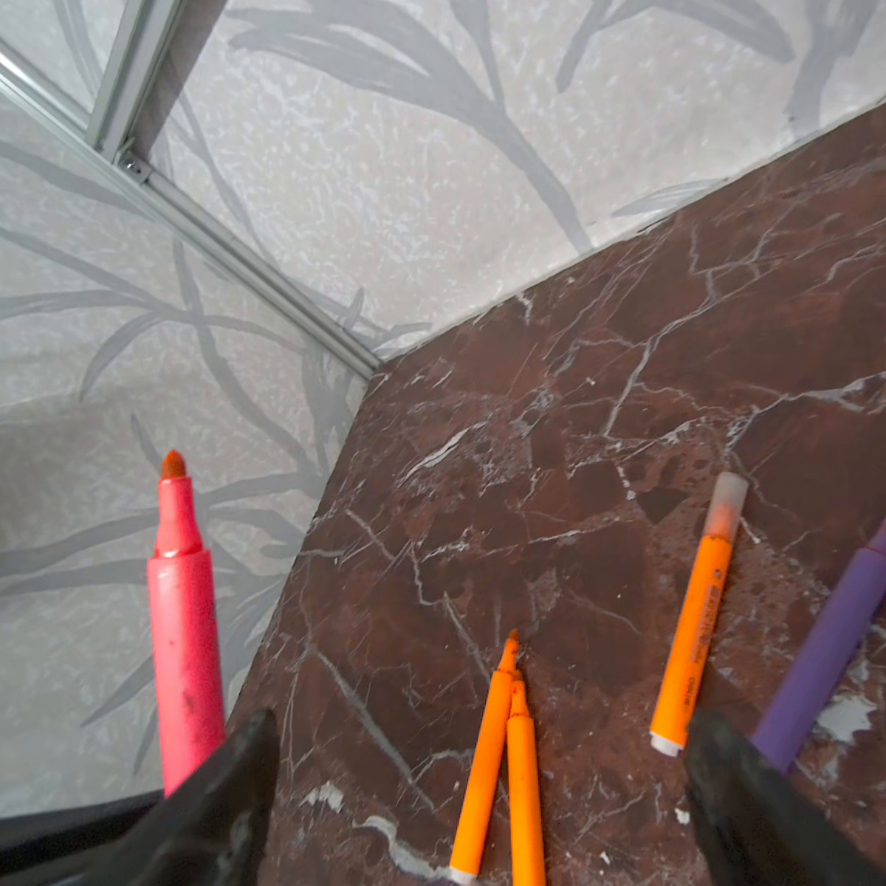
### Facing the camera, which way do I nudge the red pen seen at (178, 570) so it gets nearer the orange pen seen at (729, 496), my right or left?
Left

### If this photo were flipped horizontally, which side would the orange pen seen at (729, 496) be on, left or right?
Left

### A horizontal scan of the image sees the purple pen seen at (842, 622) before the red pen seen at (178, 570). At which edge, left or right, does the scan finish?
Left

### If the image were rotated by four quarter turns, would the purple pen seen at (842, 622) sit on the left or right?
Right

